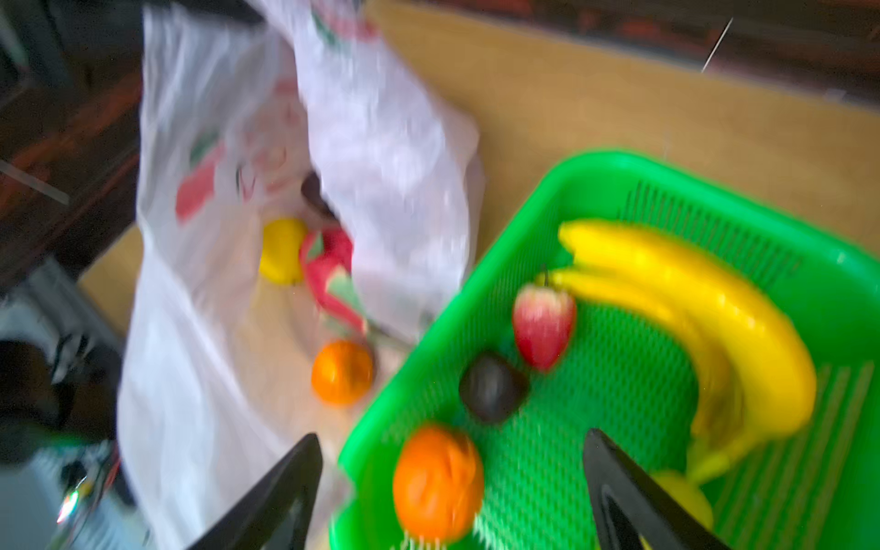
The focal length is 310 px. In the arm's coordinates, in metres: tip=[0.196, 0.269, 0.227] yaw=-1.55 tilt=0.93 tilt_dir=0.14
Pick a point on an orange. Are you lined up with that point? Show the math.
Orange: pixel (438, 474)
Spot straight below the gripper: (484, 437)
Error right in the image ≈ -0.030 m
Error up in the image ≈ -0.021 m
Image right, in the arm's axes = (cos(yaw), sin(yaw)) = (cos(-1.55), sin(-1.55)) = (0.021, -1.000)
Image up, in the arm's axes = (-sin(yaw), cos(yaw)) = (1.000, 0.021)
Move = error right * image right + error up * image up = -0.030 * (0.021, -1.000) + (-0.021) * (1.000, 0.021) = (-0.022, 0.030) m
New position = tip + move = (0.196, 0.269) + (-0.022, 0.030) = (0.174, 0.299) m
Distance to move = sqrt((-0.022)^2 + 0.030^2) = 0.037 m
Lined up (within 0.02 m)? 0.037 >= 0.02, so no
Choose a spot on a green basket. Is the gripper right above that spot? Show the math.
Green basket: pixel (799, 497)
Spot straight below the gripper: (484, 437)
Error right in the image ≈ 0.193 m
Error up in the image ≈ -0.031 m
Image right, in the arm's axes = (cos(yaw), sin(yaw)) = (cos(-1.55), sin(-1.55)) = (0.021, -1.000)
Image up, in the arm's axes = (-sin(yaw), cos(yaw)) = (1.000, 0.021)
Move = error right * image right + error up * image up = 0.193 * (0.021, -1.000) + (-0.031) * (1.000, 0.021) = (-0.027, -0.194) m
New position = tip + move = (0.196, 0.269) + (-0.027, -0.194) = (0.169, 0.075) m
Distance to move = sqrt((-0.027)^2 + (-0.194)^2) = 0.196 m
Lined up (within 0.02 m)? 0.196 >= 0.02, so no
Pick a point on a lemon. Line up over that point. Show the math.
Lemon: pixel (285, 233)
Spot straight below the gripper: (484, 437)
Error right in the image ≈ -0.212 m
Error up in the image ≈ 0.197 m
Image right, in the arm's axes = (cos(yaw), sin(yaw)) = (cos(-1.55), sin(-1.55)) = (0.021, -1.000)
Image up, in the arm's axes = (-sin(yaw), cos(yaw)) = (1.000, 0.021)
Move = error right * image right + error up * image up = -0.212 * (0.021, -1.000) + 0.197 * (1.000, 0.021) = (0.193, 0.216) m
New position = tip + move = (0.196, 0.269) + (0.193, 0.216) = (0.389, 0.485) m
Distance to move = sqrt(0.193^2 + 0.216^2) = 0.290 m
Lined up before moving (within 0.02 m)? 0.290 >= 0.02, so no
